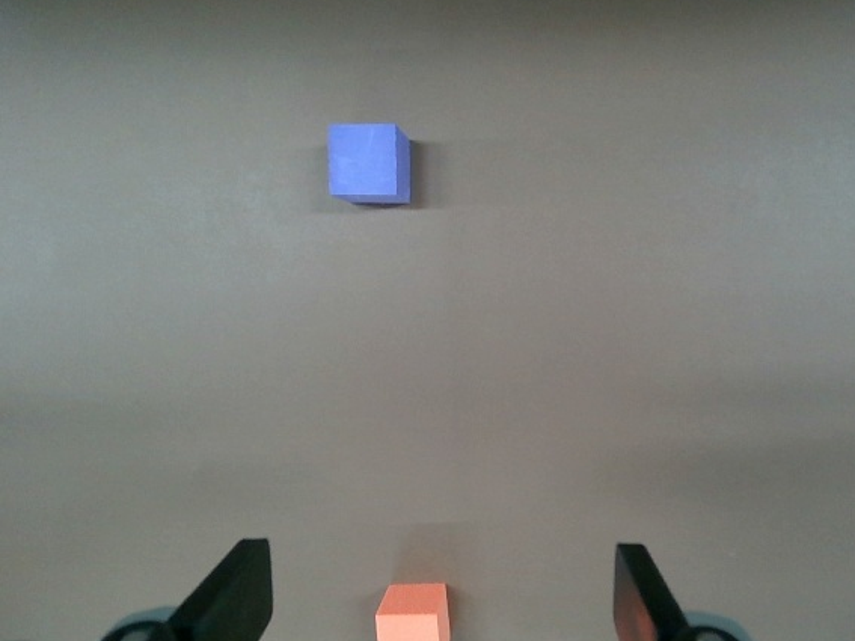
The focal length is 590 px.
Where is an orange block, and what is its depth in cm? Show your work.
Location: (412, 629)
Edge pixels: (376, 629), (450, 629)
Size in the image = 450 - 376 = 74 px
Actual size ≈ 7.3 cm
Depth = focal length × actual size / size in the image = 590 × 7.3 / 74 = 58.2 cm
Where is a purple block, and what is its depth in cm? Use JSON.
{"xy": [367, 165], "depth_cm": 49.8}
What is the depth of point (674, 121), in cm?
53.4
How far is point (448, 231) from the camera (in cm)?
56.0
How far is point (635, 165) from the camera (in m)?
0.541
